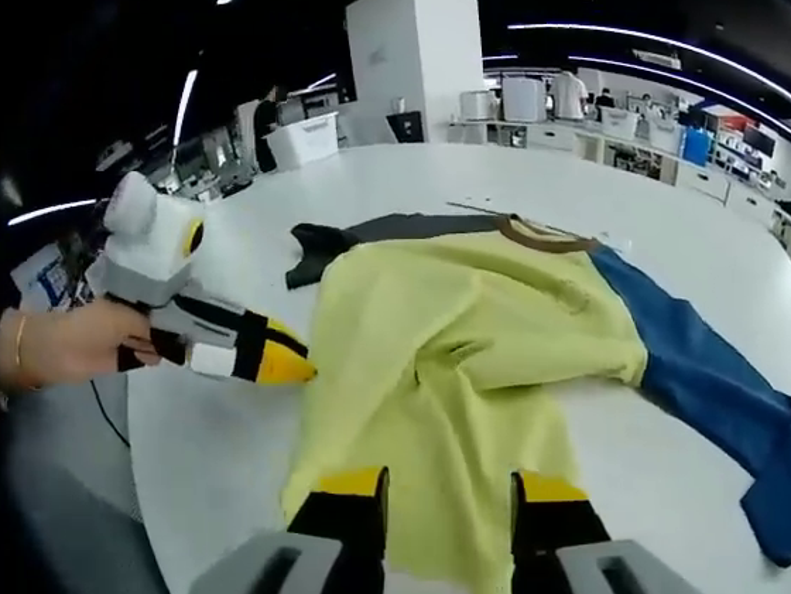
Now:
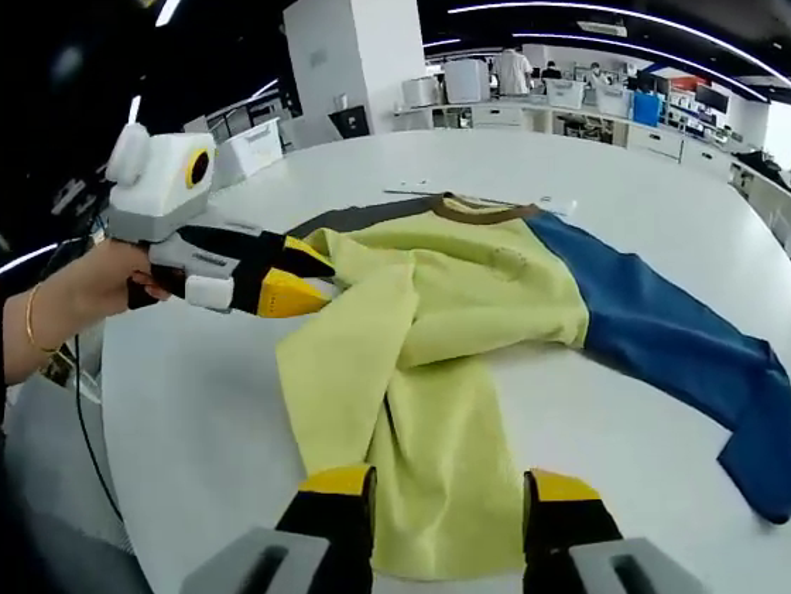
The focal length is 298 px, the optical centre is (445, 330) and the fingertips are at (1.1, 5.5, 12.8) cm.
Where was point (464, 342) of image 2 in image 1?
[537, 370]
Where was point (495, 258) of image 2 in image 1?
[560, 288]
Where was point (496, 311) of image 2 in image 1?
[562, 342]
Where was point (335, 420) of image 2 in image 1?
[395, 433]
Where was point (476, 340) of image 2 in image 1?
[544, 369]
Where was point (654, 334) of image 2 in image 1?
[700, 381]
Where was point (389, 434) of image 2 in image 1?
[461, 453]
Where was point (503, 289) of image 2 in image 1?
[567, 321]
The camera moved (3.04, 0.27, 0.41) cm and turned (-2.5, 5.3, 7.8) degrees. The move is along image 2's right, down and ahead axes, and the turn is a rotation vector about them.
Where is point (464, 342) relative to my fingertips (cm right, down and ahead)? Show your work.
Same point in image 1: (537, 370)
Lens distortion: too large to triangulate
Depth ≈ 18.3 cm
Right of the camera = (x − centre x) × depth / focal length = (464 − 445) × 18.3 / 298 = 1.2 cm
Down from the camera = (y − centre y) × depth / focal length = (342 − 330) × 18.3 / 298 = 0.7 cm
Offset = (right, down, depth) − fingertips = (1.2, 0.7, 18.3) − (1.1, 5.5, 12.8) = (0.1, -4.8, 5.5) cm
Would the fingertips close on that exact spot? no
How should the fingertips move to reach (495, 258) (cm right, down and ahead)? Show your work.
Same point in image 1: (560, 288)
Lens distortion: too large to triangulate
Depth ≈ 25.7 cm
Right of the camera ≈ 4.4 cm
Down from the camera ≈ -6.5 cm
Offset = (right, down, depth) − fingertips = (4.4, -6.5, 25.7) − (1.1, 5.5, 12.8) = (3.3, -12.0, 12.9) cm
Would the fingertips close on that exact spot? no
